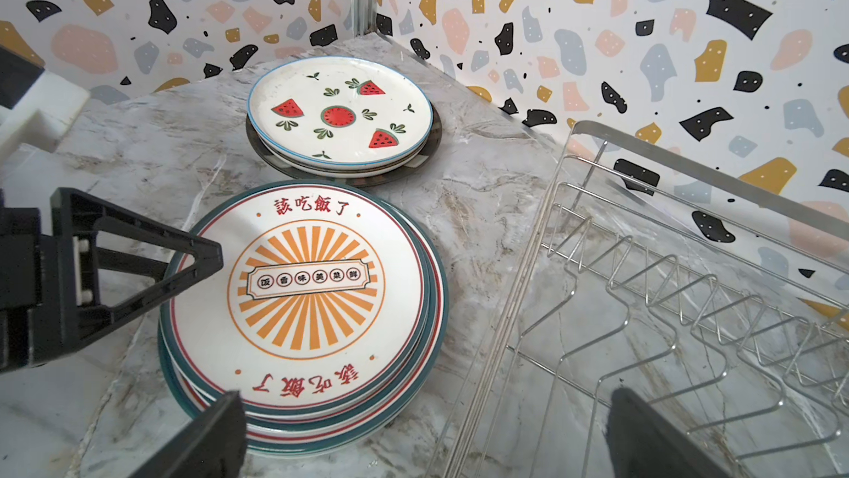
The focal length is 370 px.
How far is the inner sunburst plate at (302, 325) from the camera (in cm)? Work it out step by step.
Real size ≈ 17.4 cm
Edges: (263, 408), (333, 185)
Size in the image = √((333 − 263)² + (408 − 185)²) = 234 px
Distance from the camera = focal length × real size / size in the image = 370 × 17.4 / 234 = 27.5 cm
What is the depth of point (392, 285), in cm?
29.4
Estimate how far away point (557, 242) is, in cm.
39.2
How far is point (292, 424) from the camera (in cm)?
21.6
